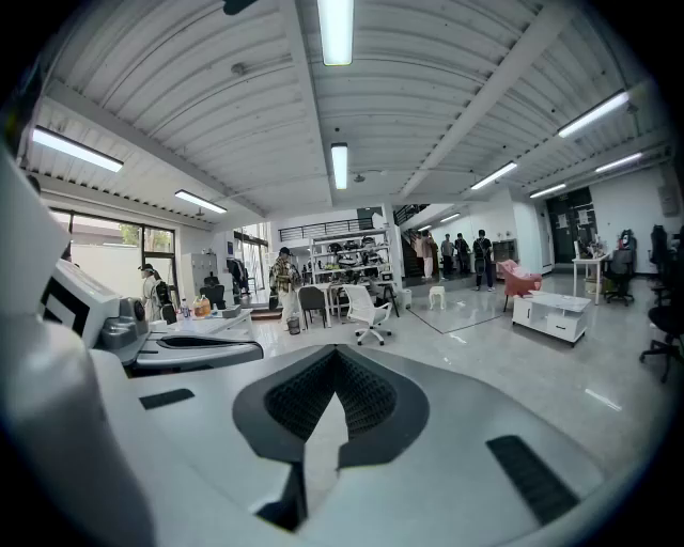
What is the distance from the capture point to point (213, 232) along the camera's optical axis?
4339mm

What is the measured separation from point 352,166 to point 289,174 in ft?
3.868

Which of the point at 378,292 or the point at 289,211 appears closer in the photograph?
the point at 378,292

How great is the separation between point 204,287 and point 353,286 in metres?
2.965

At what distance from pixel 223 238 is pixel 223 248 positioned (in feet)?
1.129

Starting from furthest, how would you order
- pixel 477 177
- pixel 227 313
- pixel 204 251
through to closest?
pixel 204 251 → pixel 477 177 → pixel 227 313

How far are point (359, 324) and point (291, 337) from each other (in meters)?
1.262

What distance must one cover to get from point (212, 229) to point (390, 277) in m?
5.505

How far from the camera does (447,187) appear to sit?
3.649m

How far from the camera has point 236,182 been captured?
2.511m

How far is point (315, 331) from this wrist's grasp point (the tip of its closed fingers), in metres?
2.921

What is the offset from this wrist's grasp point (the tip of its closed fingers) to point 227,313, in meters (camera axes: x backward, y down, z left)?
(-1.101, 0.346, 0.971)

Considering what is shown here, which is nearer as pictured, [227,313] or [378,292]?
[227,313]

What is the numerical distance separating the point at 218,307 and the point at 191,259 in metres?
1.496

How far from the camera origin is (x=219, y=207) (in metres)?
2.657

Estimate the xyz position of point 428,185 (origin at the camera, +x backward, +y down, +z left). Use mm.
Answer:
(-3587, -2134, -2285)

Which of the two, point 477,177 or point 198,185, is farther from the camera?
point 477,177

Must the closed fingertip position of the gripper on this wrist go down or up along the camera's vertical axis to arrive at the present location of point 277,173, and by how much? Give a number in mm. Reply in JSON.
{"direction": "up", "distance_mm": 1756}

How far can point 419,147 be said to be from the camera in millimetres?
2157

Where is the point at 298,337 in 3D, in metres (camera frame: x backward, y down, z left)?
(-2.594, 1.192, 0.702)

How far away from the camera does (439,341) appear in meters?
1.805

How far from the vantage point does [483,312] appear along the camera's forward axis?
227.3cm

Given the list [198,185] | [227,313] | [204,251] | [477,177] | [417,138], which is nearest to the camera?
[227,313]

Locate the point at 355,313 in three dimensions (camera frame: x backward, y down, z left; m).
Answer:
(-2.212, 0.646, -0.222)

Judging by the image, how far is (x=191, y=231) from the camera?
3547 millimetres

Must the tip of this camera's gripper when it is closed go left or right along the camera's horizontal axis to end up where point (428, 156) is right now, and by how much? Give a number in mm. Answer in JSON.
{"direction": "right", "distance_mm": 1621}

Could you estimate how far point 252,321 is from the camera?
3.641 meters
